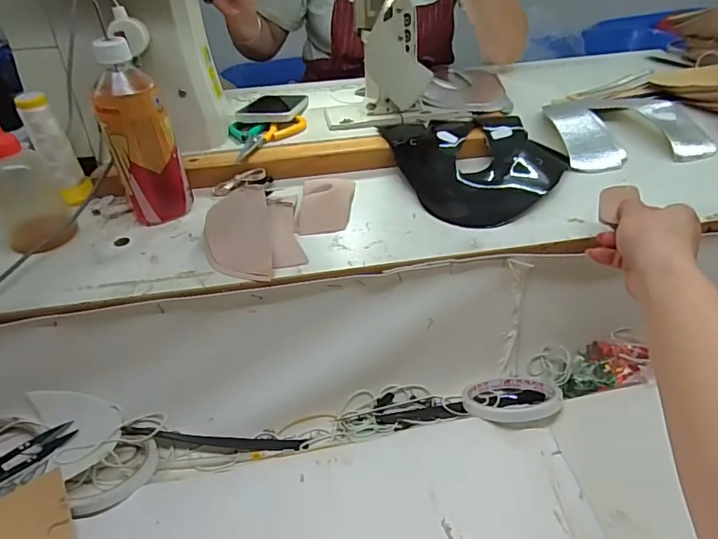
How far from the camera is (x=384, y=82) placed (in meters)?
0.690

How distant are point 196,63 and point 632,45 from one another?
4.598 ft

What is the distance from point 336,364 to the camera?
502 mm

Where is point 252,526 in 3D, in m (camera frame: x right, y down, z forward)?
(-0.083, 0.201, 0.394)

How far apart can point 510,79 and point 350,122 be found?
346 mm

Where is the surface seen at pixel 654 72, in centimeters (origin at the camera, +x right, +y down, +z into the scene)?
(49.4, -32.9, 83.9)

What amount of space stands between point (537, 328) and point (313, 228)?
0.267m

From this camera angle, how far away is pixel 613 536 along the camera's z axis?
38.1cm

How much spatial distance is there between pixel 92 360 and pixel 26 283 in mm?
101

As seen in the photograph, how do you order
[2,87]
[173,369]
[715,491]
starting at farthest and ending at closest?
[2,87] → [173,369] → [715,491]

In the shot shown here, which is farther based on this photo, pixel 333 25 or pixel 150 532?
pixel 333 25

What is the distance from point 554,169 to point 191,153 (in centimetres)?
45.2

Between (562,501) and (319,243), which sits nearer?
(562,501)

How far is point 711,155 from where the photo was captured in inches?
24.63

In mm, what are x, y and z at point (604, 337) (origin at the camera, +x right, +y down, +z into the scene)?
(265, 74, 541)

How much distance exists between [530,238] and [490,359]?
0.435 ft

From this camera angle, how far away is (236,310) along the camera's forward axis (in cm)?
48.1

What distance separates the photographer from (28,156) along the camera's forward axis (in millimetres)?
497

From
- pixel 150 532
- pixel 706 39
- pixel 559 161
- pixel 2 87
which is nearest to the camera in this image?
pixel 150 532

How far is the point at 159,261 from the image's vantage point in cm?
50.7

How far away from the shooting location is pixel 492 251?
50.5 cm

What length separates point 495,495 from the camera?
40.4cm

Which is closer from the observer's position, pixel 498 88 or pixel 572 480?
pixel 572 480
